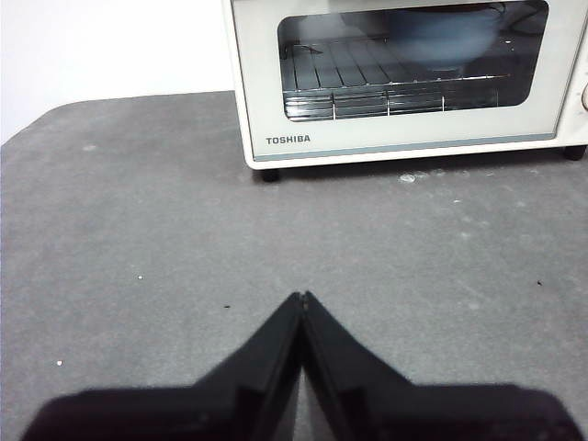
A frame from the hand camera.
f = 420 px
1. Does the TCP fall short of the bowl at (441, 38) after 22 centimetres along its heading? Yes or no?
yes
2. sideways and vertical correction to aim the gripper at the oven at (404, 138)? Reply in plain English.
The lateral and vertical move bringing the gripper in line with the oven at (404, 138) is 9.8 centimetres right and 0.5 centimetres up.
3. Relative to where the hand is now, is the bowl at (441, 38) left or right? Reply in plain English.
With the gripper as reference, the bowl at (441, 38) sits to the right.
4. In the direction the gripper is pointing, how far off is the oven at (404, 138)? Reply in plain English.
For the fingertips to be even with the oven at (404, 138), the arm must advance 29.9 centimetres.
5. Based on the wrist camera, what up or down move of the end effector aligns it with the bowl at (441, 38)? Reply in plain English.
The end-effector-frame vertical offset from the gripper line to the bowl at (441, 38) comes out to 9.2 centimetres up.
